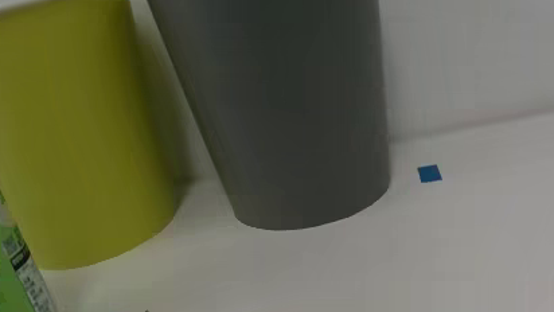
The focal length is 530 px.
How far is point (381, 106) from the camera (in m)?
0.456
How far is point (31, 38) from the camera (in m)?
0.396
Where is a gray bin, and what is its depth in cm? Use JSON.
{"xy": [281, 65], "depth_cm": 38.8}
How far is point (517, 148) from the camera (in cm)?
50.2
